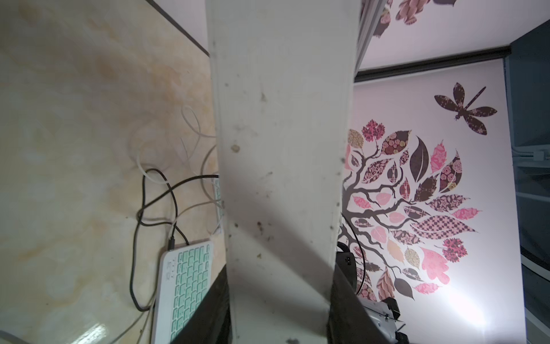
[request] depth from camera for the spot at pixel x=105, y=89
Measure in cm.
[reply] 25.7
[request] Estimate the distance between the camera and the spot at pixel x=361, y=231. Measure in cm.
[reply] 78.0
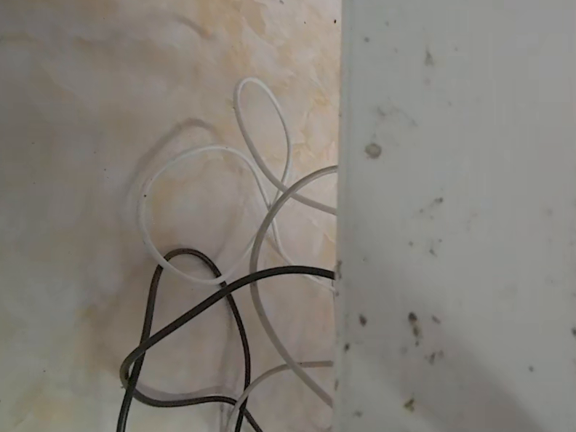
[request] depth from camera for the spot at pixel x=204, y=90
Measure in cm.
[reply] 36.1
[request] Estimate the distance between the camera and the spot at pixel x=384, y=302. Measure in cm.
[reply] 7.2
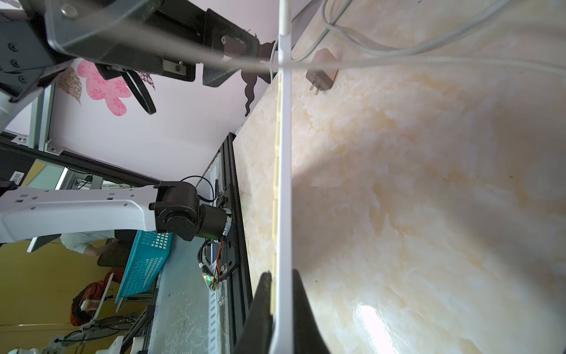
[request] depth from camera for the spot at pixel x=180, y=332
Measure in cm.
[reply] 45.2
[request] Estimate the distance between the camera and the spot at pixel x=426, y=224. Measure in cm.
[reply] 16.8
